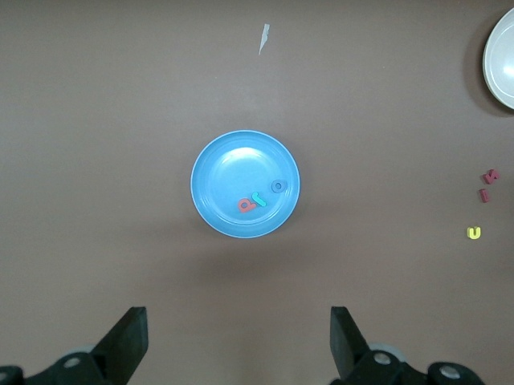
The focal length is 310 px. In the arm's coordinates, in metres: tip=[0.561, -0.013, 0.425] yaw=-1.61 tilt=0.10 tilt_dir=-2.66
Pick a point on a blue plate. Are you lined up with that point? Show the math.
Blue plate: at (245, 176)
Where the gripper would land: (243, 190)
Gap right in the picture ≈ 0.005 m
Gap up in the picture ≈ 0.026 m
Picture right, in the arm's axes = (cos(yaw), sin(yaw)) = (cos(-1.61), sin(-1.61)) = (-0.039, -0.999)
Picture up, in the arm's axes = (-sin(yaw), cos(yaw)) = (0.999, -0.039)
Move = gap right × picture right + gap up × picture up = 0.005 × (-0.039, -0.999) + 0.026 × (0.999, -0.039) = (0.026, -0.006) m
New position = tip + move = (0.561, -0.013) + (0.026, -0.006) = (0.587, -0.019) m
Length of the move = √(0.026² + (-0.006)²) = 0.027 m
Lined up (within 0.02 m)? 0.027 ≥ 0.02, so no
